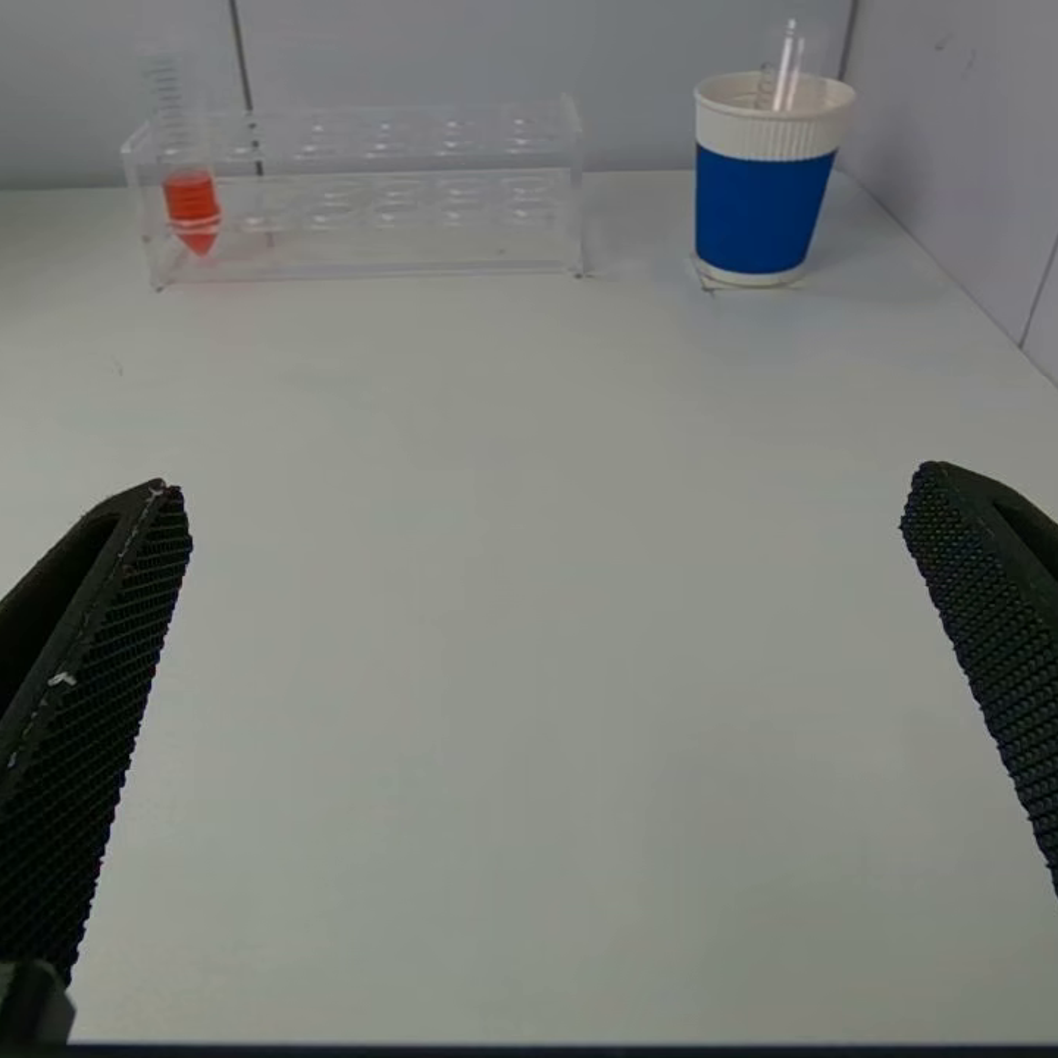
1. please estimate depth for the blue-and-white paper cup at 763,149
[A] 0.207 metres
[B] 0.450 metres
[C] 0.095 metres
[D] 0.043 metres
B
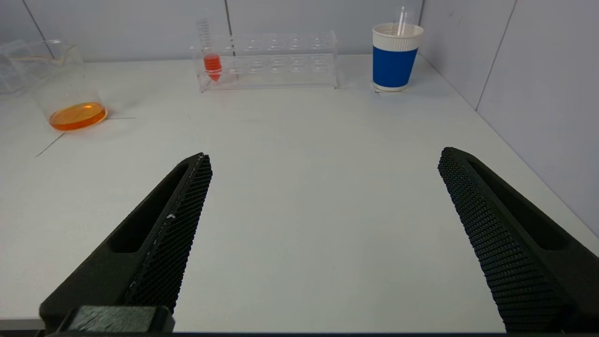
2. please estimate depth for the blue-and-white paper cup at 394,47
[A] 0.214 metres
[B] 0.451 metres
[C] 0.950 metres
B
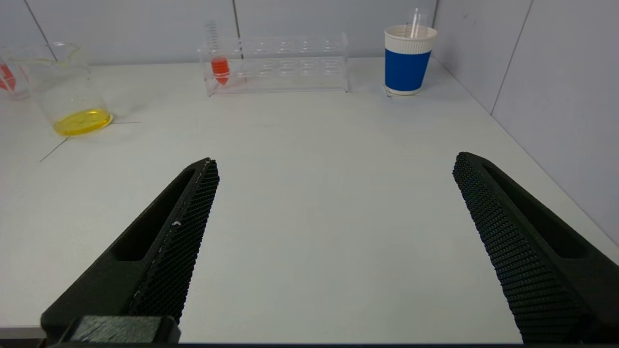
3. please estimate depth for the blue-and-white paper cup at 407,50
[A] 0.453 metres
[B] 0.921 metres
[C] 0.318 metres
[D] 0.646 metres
A
